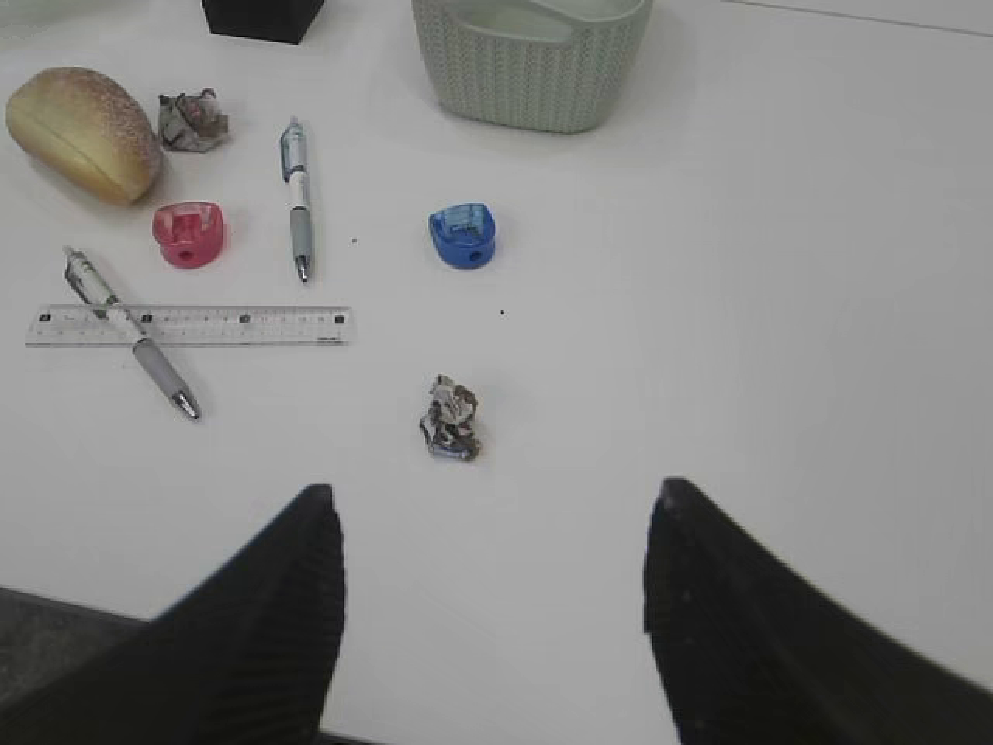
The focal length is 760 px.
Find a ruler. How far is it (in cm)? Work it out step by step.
Position in the image: (56, 325)
Edges: (30, 325), (352, 325)
Size in pixels = 352 − 30 = 322 px
Real size ≈ 17.2 cm
Distance from the camera = focal length × real size ÷ size in pixels = 760 × 17.2 ÷ 322 = 40.6 cm
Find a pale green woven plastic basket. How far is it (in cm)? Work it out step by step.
Position in the image: (543, 65)
Edges: (425, 66), (630, 66)
Size in pixels = 630 − 425 = 205 px
Real size ≈ 13.4 cm
Distance from the camera = focal length × real size ÷ size in pixels = 760 × 13.4 ÷ 205 = 49.7 cm
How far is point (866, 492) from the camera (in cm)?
37.1
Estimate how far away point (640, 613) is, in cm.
33.4
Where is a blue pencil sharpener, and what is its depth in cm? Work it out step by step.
Position in the image: (463, 232)
Edges: (455, 207), (475, 267)
Size in pixels = √((475 − 455)² + (267 − 207)²) = 63 px
Real size ≈ 3.9 cm
Distance from the camera = focal length × real size ÷ size in pixels = 760 × 3.9 ÷ 63 = 47.0 cm
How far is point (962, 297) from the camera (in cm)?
44.8
